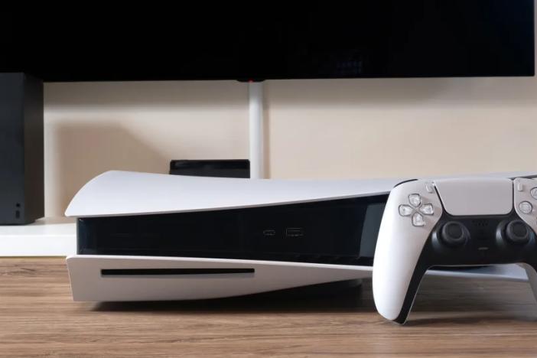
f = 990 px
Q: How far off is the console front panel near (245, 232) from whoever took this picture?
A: 81.4 centimetres.
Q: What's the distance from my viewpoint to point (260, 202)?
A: 81.1 centimetres.
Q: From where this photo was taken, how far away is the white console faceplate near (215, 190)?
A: 84.3 centimetres.
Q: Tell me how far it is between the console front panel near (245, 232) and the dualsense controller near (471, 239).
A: 18.5 centimetres.
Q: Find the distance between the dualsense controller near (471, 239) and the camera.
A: 76.3 centimetres.
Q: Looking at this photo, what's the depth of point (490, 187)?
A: 77.6 centimetres.
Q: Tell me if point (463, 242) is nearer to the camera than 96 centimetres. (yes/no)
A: Yes.
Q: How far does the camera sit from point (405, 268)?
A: 76.6 centimetres.
